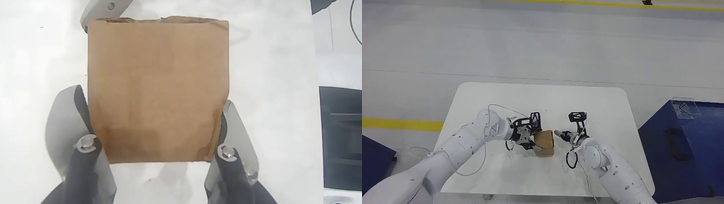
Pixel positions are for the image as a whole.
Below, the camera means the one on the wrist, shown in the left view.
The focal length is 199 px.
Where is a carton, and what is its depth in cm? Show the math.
Position in the image: (158, 84)
Opposite edges: (157, 19), (159, 161)
Apparent size = √((159 − 157)² + (161 − 19)²) = 142 px
Actual size ≈ 8.5 cm
Distance from the camera = focal length × actual size / apparent size = 199 × 8.5 / 142 = 11.9 cm
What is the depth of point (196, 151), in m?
0.12
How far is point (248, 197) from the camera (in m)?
0.07
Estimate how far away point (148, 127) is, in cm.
11.9
